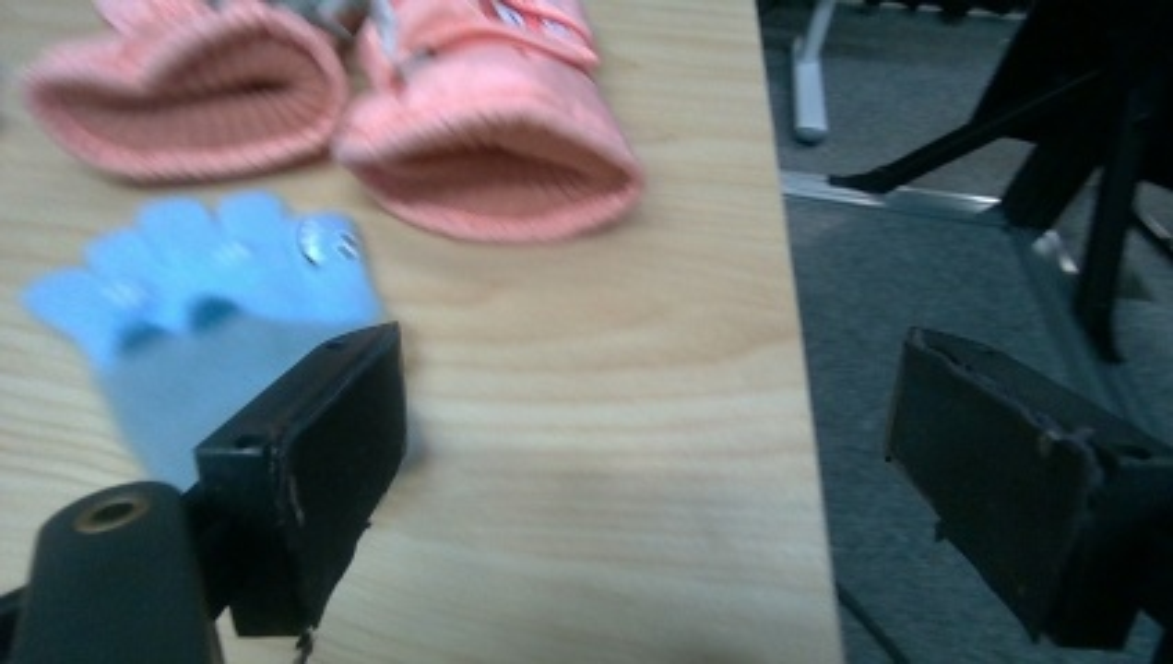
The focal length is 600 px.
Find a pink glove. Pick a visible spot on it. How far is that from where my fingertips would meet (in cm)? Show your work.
Where the fingertips would meet: pixel (633, 366), depth: about 11.2 cm
Pink glove: pixel (482, 145), depth: about 18.1 cm
Ahead = object depth - fingertip depth = 18.1 - 11.2 = 6.9 cm
Right of the fingertips: about -4.0 cm
Down from the fingertips: about -6.2 cm
Distance = sqrt(ahead^2 + right^2 + down^2) = sqrt(6.9^2 + (-4.0)^2 + (-6.2)^2) = 10.1 cm
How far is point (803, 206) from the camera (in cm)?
122.0
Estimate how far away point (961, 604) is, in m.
0.723
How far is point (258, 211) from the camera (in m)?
0.202
